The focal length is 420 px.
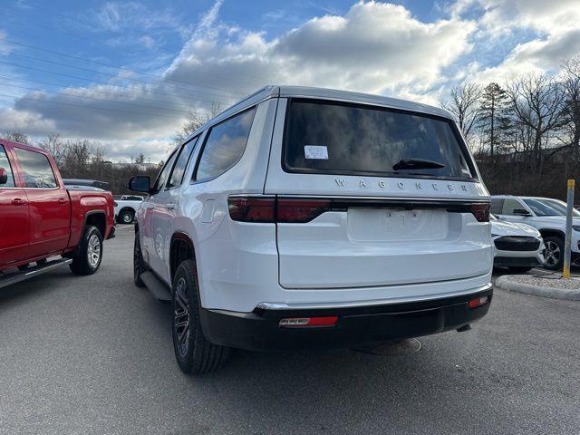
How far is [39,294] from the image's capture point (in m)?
5.76

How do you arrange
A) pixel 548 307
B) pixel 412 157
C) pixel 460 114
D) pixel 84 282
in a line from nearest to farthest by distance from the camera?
pixel 412 157 → pixel 548 307 → pixel 84 282 → pixel 460 114

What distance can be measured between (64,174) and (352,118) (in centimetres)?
5843

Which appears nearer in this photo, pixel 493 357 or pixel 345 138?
pixel 345 138

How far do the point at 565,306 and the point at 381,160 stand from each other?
14.4 feet

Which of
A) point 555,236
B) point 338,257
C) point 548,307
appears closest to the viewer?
point 338,257

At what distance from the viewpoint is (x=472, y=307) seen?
284 cm

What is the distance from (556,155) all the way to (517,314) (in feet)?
130

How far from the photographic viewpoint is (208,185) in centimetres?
290

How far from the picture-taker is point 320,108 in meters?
2.61

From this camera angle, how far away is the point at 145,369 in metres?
3.31

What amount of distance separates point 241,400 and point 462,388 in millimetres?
1582

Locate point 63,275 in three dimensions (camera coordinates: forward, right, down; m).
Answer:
(7.05, -3.76, 0.97)

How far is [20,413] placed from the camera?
263 centimetres

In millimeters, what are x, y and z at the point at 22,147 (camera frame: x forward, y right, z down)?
(5379, -3395, -890)

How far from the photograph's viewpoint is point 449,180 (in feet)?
9.30

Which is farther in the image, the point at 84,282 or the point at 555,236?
the point at 555,236

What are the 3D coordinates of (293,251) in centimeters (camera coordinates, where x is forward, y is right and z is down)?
(228, 2, 18)

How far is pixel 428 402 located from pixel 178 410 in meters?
1.63

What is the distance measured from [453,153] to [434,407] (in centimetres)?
173

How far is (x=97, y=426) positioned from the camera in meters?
2.51

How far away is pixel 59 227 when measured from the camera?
5.78 meters

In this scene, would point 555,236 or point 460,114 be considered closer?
point 555,236
